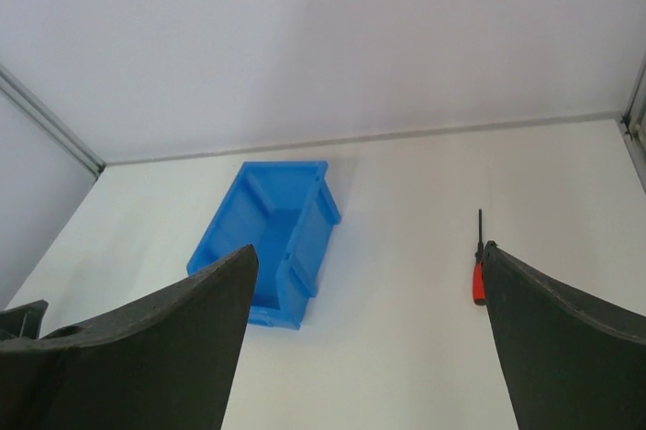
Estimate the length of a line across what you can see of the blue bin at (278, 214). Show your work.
Actual size: about 17.6 cm
Edges: (220, 207), (322, 260)
Apparent size = sqrt((322 - 220)^2 + (260 - 207)^2) = 115 px
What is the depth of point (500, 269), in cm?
12.7
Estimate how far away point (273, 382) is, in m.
0.53
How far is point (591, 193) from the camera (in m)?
0.60
